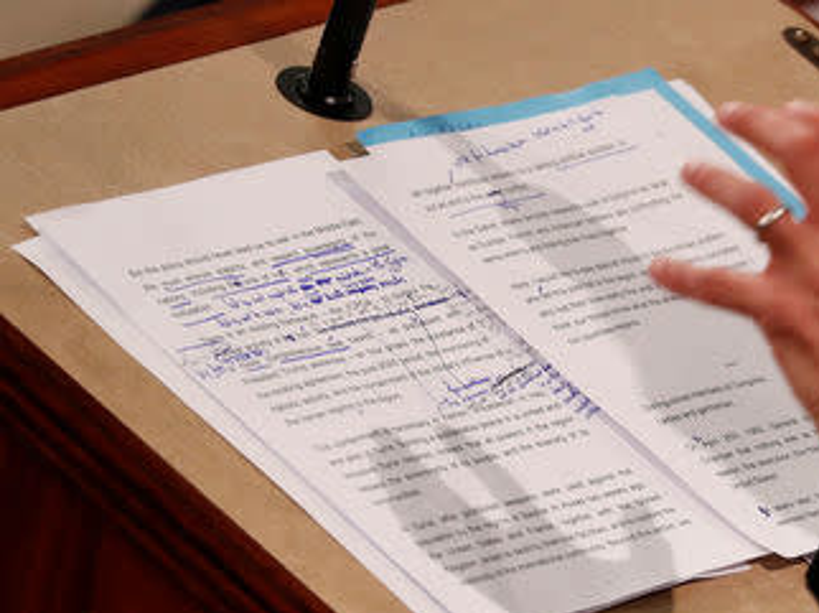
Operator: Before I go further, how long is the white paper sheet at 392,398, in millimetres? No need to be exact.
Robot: I'd put the white paper sheet at 392,398 at 290 mm.
